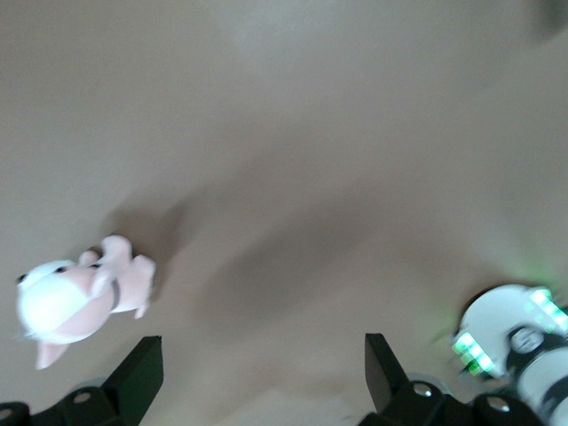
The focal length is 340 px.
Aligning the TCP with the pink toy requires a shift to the left.
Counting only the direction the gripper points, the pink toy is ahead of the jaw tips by 253 mm.
